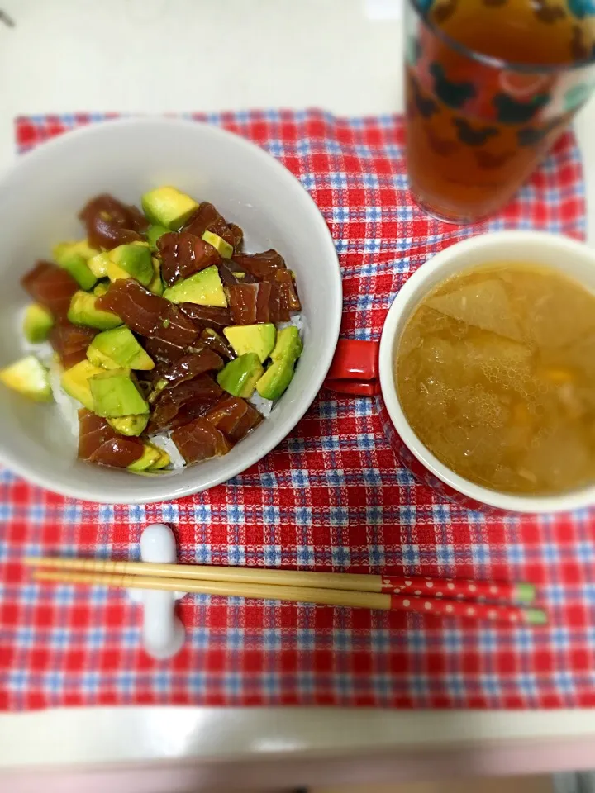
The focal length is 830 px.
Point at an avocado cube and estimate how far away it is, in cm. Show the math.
Position in the image: (118, 350)
Endpoints: (91, 343), (154, 363)
Apparent size = √((154 - 91)² + (363 - 343)²) = 66 px
Real size ≈ 2.7 cm
Distance from the camera = focal length × real size / apparent size = 830 × 2.7 / 66 = 34.0 cm
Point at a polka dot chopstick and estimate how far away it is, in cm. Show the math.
Position in the image: (292, 586)
Endpoints: (24, 562), (545, 615)
Apparent size = √((545 - 24)² + (615 - 562)²) = 524 px
Real size ≈ 21.5 cm
Distance from the camera = focal length × real size / apparent size = 830 × 21.5 / 524 = 34.1 cm
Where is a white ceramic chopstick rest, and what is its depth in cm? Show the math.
Position in the image: (158, 600)
Endpoints: (156, 523), (163, 658)
Apparent size = √((163 - 156)² + (658 - 523)²) = 135 px
Real size ≈ 5.5 cm
Distance from the camera = focal length × real size / apparent size = 830 × 5.5 / 135 = 33.8 cm
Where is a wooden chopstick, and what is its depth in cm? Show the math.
Position in the image: (306, 594)
Endpoints: (33, 573), (545, 619)
Apparent size = √((545 - 33)² + (619 - 573)²) = 514 px
Real size ≈ 21.0 cm
Distance from the camera = focal length × real size / apparent size = 830 × 21.0 / 514 = 33.9 cm
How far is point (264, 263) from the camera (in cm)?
36.1
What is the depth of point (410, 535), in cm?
35.7
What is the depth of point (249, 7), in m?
0.418
